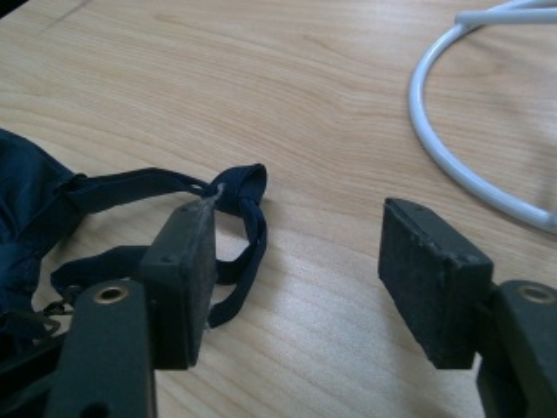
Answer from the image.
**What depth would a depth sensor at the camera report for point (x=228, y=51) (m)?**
0.209 m

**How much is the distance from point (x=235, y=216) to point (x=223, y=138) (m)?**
0.044 m

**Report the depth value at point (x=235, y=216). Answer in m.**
0.140 m

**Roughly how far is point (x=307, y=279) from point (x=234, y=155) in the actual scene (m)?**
0.065 m

